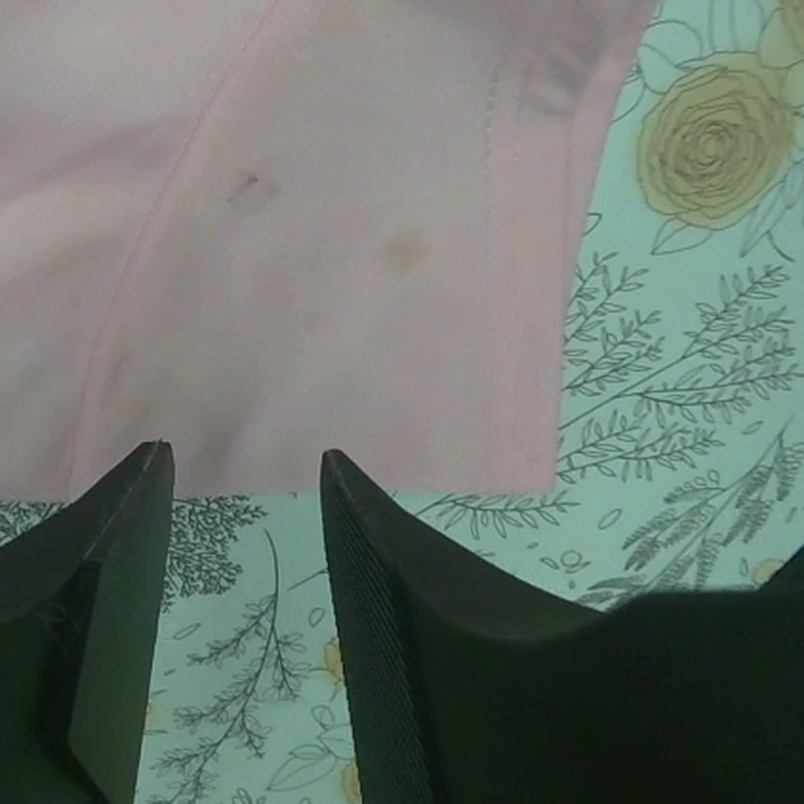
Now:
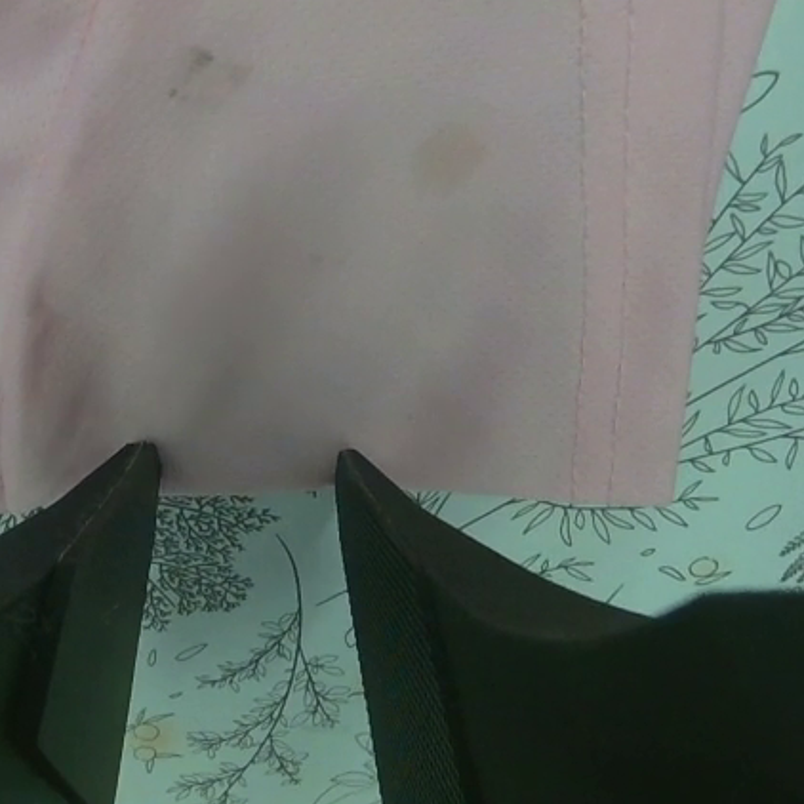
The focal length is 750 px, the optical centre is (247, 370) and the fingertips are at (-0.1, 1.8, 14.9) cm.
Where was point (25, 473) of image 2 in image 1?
[89, 468]
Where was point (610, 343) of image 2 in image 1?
[505, 385]
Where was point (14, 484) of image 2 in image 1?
[78, 476]
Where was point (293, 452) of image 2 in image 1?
[290, 459]
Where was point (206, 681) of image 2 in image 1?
[196, 658]
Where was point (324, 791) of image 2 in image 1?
[283, 765]
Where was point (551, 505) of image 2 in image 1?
[464, 507]
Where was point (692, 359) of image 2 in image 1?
[560, 396]
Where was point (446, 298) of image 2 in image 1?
[397, 348]
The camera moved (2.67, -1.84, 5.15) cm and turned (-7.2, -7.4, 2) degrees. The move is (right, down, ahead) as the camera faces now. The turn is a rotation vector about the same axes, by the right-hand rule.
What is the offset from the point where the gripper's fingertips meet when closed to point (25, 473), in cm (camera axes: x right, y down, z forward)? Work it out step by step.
In image 1: (89, 468)
Lens distortion: small
With the camera's turn undone = (89, 468) rotated by (7.2, 7.4, -2) degrees = (191, 376)
Parallax in x = 191 - 25 = 166 px
Pixels from centre = 191 - 247 = -56 px
Depth = (focal length × move right - pixels from centre × move ahead) / parallax = (750 × 2.67 - (-56) × 5.15) / 166 = (2002.5 - (-288.4)) / 166 = 2290.9 / 166 = 13.8 cm
Right of the camera = (x - centre x) × depth / focal length = (25 - 247) × 13.8 / 750 = -4.1 cm
Down from the camera = (y - centre y) × depth / focal length = (473 - 370) × 13.8 / 750 = 1.9 cm
Offset = (right, down, depth) - fingertips = (-4.1, 1.9, 13.8) - (-0.1, 1.8, 14.9) = (-4.0, 0.1, -1.1) cm
Between the fingers? maybe
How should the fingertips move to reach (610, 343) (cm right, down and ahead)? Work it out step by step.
In image 1: (505, 385)
Lens distortion: small
With the camera's turn undone = (505, 385) rotated by (7.2, 7.4, -2) degrees = (620, 277)
Parallax in y = 277 - 343 = -66 px
Pixels from centre = 277 - 370 = -93 px
Depth = (focal length × move down - pixels from centre × move ahead) / parallax = (750 × (-1.84) - (-93) × 5.15) / (-66) = (-1380 - (-478.95)) / (-66) = -901.05 / (-66) = 13.7 cm
Right of the camera = (x - centre x) × depth / focal length = (610 - 247) × 13.7 / 750 = 6.6 cm
Down from the camera = (y - centre y) × depth / focal length = (343 - 370) × 13.7 / 750 = -0.5 cm
Offset = (right, down, depth) - fingertips = (6.6, -0.5, 13.7) - (-0.1, 1.8, 14.9) = (6.7, -2.3, -1.2) cm
Between the fingers? no
